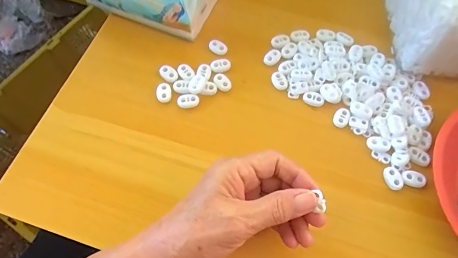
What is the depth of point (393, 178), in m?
0.315
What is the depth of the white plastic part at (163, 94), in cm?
34.9
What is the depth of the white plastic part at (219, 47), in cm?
37.8
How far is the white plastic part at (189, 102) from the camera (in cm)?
34.6
